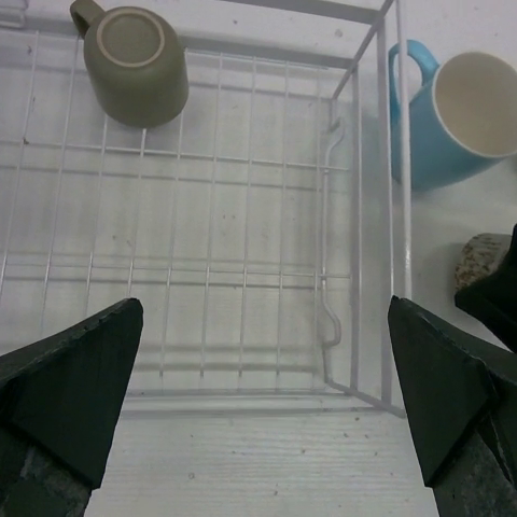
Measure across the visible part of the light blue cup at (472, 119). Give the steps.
True span: about 8.6 cm
Opposite edges: (470, 52), (474, 174)
Span in the image = sqrt((474 - 470)^2 + (174 - 52)^2) = 122 px
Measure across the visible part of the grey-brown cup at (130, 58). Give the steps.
True span: about 5.9 cm
Opposite edges: (88, 71), (180, 44)
Span in the image = sqrt((180 - 88)^2 + (71 - 44)^2) = 96 px
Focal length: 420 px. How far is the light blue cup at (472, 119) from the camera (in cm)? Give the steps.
Distance from the camera = focal length * true span / span in the image = 420 * 8.6 / 122 = 29.6 cm
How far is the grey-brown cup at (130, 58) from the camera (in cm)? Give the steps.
Distance from the camera = focal length * true span / span in the image = 420 * 5.9 / 96 = 25.8 cm
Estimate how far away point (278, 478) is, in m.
0.320
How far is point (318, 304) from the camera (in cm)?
34.9
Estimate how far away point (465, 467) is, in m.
0.079
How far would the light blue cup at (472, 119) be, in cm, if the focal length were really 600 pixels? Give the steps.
Distance from the camera = focal length * true span / span in the image = 600 * 8.6 / 122 = 42.3 cm
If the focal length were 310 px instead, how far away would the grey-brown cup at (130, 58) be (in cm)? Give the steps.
Distance from the camera = focal length * true span / span in the image = 310 * 5.9 / 96 = 19.1 cm
